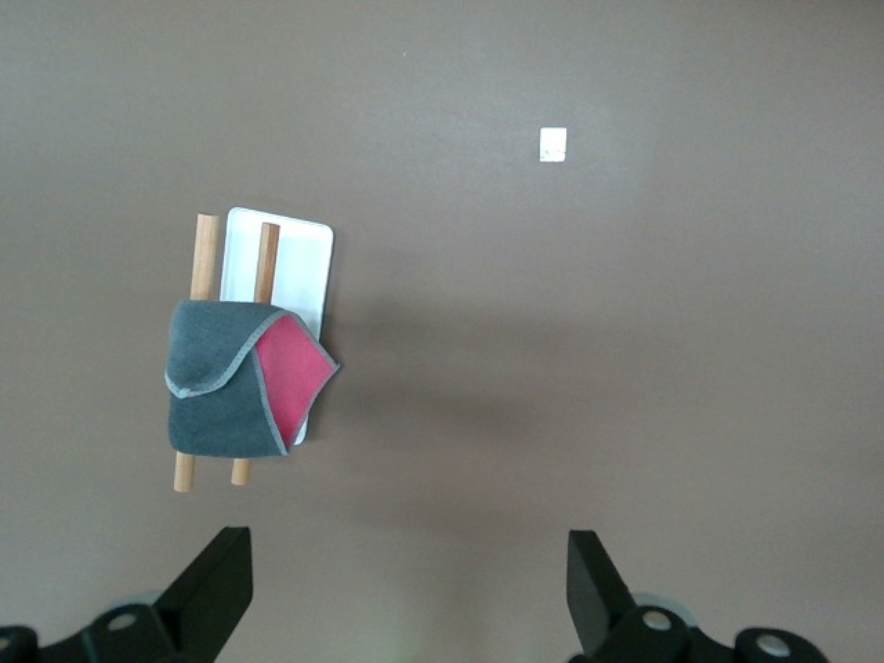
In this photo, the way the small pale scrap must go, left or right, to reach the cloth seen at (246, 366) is left.
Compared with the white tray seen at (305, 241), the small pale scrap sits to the right in the photo.
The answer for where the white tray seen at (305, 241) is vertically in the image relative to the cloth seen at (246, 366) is up.
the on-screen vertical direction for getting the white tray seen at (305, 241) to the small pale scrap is up
